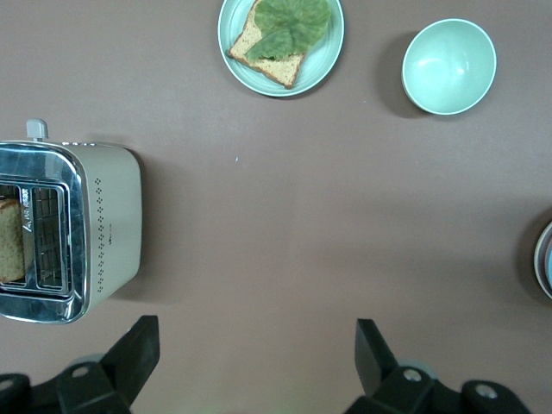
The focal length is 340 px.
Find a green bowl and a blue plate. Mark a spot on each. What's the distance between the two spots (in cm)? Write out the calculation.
Green bowl: at (449, 64), depth ≈ 52.5 cm
Blue plate: at (319, 62), depth ≈ 54.0 cm
Difference across the image ≈ 20.5 cm
Depth difference = 54.0 - 52.5 = 1.5 cm
Distance = √(difference across the image² + depth difference²) = √(20.5² + 1.5²) = 20.6 cm
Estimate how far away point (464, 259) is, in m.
0.589
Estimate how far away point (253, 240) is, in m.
0.606
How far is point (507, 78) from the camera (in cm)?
53.5
